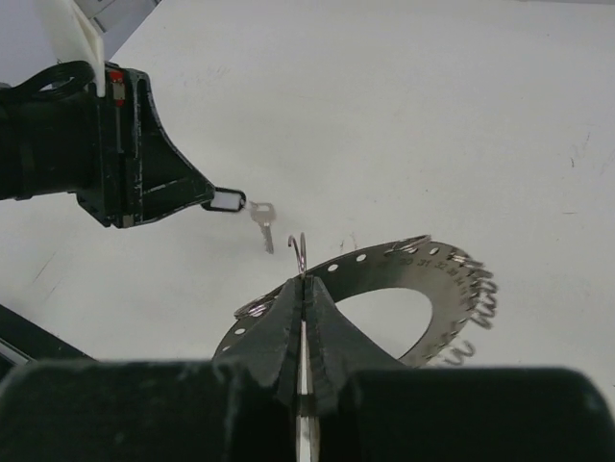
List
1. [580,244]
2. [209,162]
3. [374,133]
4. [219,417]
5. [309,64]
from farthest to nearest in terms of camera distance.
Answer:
1. [309,64]
2. [209,162]
3. [374,133]
4. [580,244]
5. [219,417]

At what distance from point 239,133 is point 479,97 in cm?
33.6

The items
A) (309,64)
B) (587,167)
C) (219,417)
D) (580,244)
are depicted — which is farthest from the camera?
(309,64)

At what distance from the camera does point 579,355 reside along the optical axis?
37.5 centimetres

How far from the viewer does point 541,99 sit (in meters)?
0.523

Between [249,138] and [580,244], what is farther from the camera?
[249,138]

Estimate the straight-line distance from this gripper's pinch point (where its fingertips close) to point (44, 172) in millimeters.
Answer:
177

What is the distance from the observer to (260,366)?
0.242 ft

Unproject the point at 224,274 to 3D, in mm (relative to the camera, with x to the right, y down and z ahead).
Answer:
(-101, 53, 501)

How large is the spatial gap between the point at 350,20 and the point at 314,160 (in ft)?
0.966

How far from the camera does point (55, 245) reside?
0.594 meters

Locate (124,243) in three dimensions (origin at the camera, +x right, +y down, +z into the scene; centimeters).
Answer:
(-25.0, 1.8, 56.3)

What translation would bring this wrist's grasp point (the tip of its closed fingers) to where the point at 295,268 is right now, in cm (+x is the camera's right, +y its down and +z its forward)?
(-1.3, 2.4, 33.5)

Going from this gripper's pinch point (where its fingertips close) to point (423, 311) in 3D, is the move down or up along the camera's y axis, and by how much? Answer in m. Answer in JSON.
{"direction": "down", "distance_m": 0.064}

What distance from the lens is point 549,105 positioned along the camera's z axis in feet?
1.692

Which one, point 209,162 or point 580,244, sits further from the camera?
point 209,162

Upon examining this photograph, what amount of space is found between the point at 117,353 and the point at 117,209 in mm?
285

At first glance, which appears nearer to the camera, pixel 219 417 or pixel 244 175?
pixel 219 417

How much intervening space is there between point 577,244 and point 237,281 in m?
0.370

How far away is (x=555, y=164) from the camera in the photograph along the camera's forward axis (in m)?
0.475

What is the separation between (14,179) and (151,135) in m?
0.081

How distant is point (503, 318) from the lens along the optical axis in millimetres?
406

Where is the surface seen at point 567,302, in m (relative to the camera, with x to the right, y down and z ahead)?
(0.253, 0.070, 0.400)

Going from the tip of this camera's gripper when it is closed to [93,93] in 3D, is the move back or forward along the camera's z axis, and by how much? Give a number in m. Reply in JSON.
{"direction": "forward", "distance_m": 0.092}

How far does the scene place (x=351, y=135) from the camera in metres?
0.565

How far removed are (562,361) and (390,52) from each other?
47.8 cm

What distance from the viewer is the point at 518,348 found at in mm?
389
